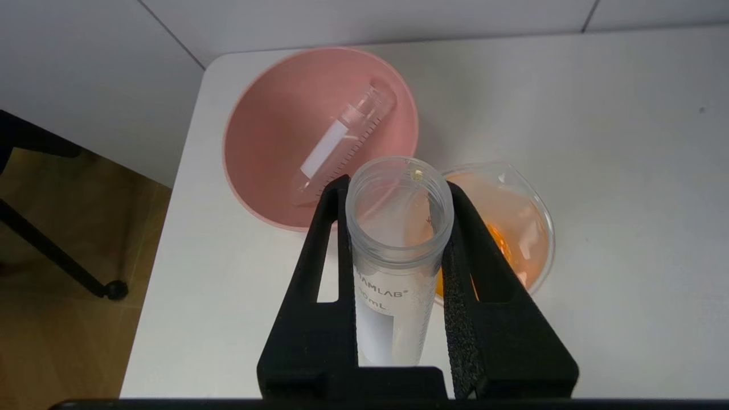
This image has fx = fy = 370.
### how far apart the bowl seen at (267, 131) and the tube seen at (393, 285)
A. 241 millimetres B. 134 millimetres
A.

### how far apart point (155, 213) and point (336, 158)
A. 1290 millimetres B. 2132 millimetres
A.

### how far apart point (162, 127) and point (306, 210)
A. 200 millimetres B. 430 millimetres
B.

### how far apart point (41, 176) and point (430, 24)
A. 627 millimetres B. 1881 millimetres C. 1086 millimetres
B.

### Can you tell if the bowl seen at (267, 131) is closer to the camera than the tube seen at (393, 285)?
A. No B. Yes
A.

